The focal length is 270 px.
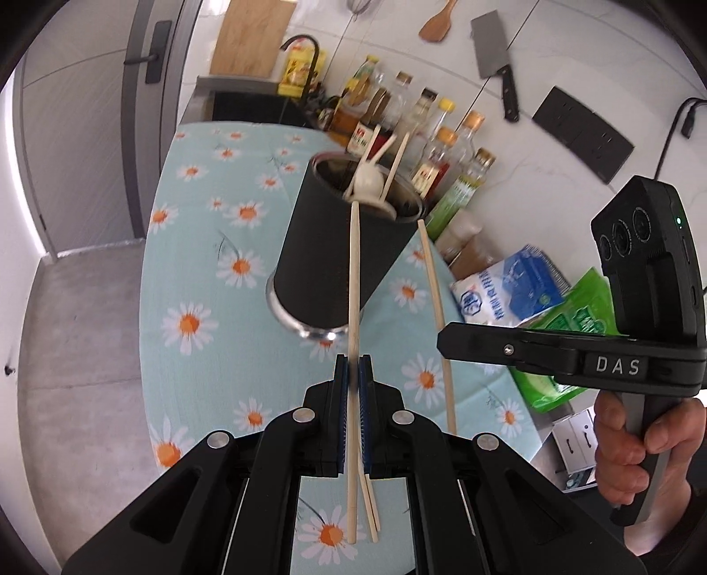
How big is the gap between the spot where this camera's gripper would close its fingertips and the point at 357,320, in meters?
0.03

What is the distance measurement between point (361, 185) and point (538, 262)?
0.32 metres

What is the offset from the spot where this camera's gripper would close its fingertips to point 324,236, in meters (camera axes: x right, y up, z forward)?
(-0.023, 0.080, 0.072)

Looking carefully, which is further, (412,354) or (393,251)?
(412,354)

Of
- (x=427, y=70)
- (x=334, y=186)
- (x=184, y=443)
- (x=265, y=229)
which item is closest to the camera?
(x=184, y=443)

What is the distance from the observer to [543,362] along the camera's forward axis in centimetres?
9.6

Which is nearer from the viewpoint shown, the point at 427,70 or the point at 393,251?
the point at 393,251

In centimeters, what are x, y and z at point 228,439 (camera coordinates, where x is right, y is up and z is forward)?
(-3.7, -4.2, 6.5)

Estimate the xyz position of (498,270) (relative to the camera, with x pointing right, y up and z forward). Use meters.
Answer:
(0.225, 0.041, 0.389)

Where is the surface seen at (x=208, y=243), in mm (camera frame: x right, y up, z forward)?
(-189, 67, 312)

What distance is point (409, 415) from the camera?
3.12 inches

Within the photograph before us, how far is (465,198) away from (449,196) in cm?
3.2

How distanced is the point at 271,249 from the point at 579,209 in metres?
0.47

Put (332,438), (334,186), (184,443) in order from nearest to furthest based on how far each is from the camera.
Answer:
(332,438) → (184,443) → (334,186)

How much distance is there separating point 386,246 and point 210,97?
925 mm

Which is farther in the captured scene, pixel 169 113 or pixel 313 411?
pixel 169 113

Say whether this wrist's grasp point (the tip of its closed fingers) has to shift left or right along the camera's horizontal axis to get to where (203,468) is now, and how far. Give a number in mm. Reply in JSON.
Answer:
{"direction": "left", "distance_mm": 40}

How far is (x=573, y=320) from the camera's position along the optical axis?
0.30m

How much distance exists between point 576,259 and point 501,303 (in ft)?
0.49

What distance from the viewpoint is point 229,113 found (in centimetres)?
79.6

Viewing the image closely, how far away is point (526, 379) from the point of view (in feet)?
1.18

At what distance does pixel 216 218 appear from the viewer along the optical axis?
1.124ft

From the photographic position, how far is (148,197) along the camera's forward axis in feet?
3.30

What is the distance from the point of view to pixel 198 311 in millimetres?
257

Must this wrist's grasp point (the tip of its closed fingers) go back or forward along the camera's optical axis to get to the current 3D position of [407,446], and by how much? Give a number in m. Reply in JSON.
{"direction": "back", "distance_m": 0.059}

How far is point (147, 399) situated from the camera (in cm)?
18.3

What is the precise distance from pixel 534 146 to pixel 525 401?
1.407 ft
